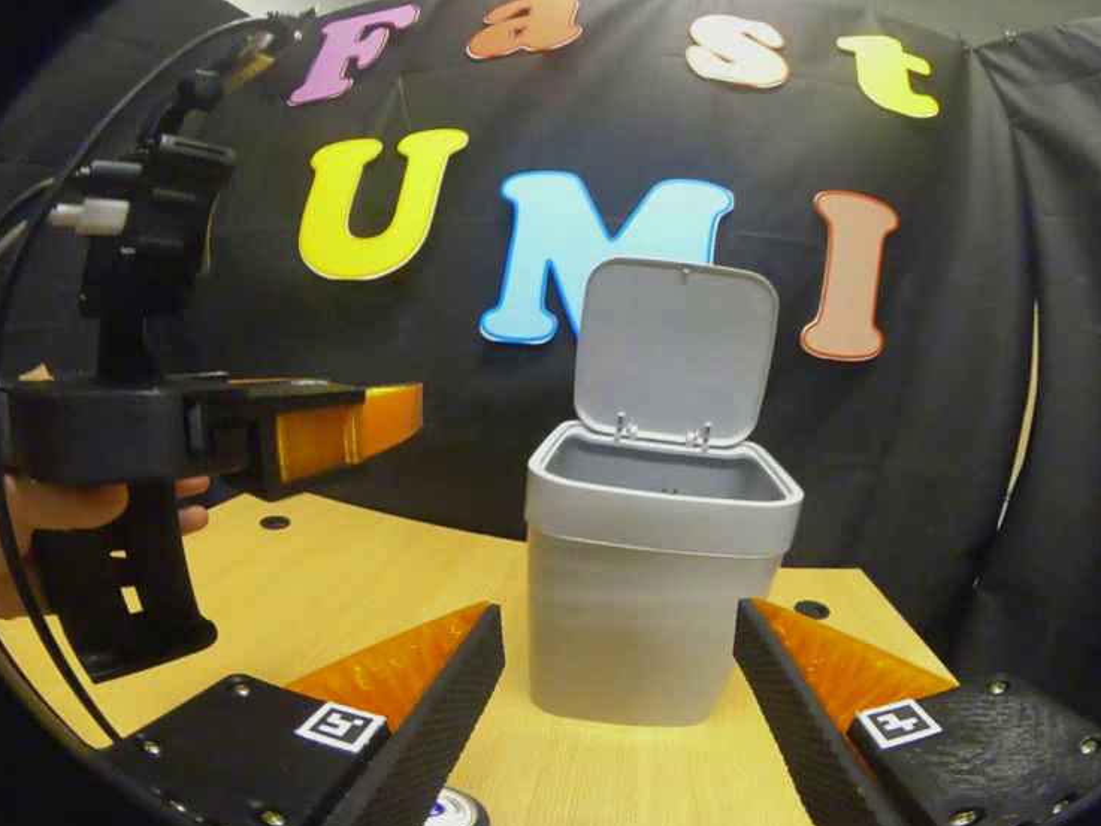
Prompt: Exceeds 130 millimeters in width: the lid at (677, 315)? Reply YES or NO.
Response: YES.

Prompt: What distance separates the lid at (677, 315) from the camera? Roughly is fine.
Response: It's about 445 millimeters away.

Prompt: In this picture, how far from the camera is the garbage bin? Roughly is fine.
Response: It's roughly 488 millimeters from the lens.

